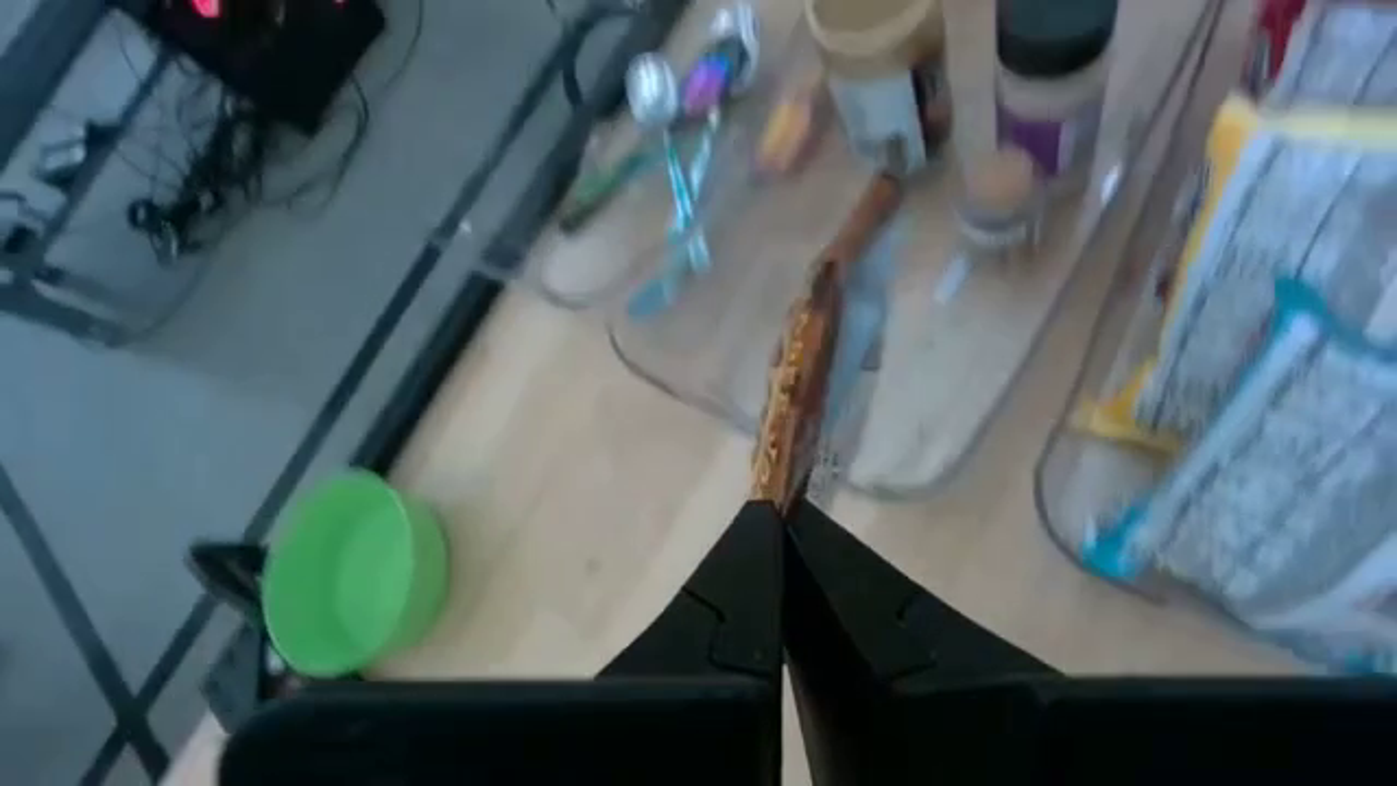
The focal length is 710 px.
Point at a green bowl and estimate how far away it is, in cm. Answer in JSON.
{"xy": [356, 564], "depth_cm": 46.0}
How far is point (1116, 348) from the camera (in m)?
0.33
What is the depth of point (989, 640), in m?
0.06
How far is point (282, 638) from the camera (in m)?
0.45
